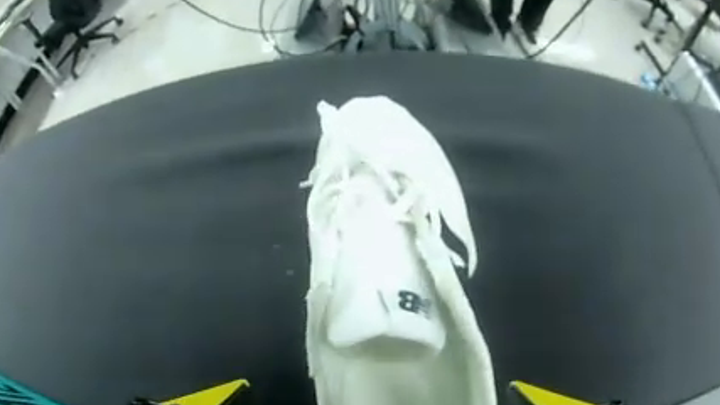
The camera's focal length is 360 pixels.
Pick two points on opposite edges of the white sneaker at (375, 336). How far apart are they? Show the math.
True size: about 7.2 cm
Endpoints: (307, 346), (476, 323)
Size in pixels = sqrt((476 - 307)^2 + (346 - 323)^2) = 171 px
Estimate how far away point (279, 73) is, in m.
0.335
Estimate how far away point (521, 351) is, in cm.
23.1
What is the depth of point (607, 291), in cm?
24.4
